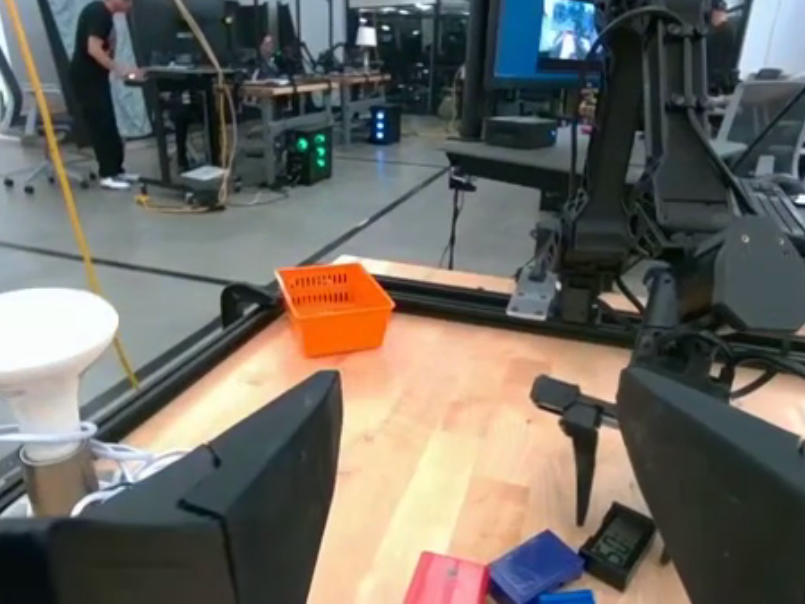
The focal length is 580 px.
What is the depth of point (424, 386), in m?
0.614
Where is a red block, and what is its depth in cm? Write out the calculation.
Pixel: (449, 570)
Edge pixels: (413, 578), (486, 578)
Apparent size = 486 - 413 = 73 px
Physical size ≈ 4.5 cm
Depth = focal length × physical size / apparent size = 580 × 4.5 / 73 = 35.8 cm
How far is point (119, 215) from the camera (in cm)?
404.8
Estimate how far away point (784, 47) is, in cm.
410.1
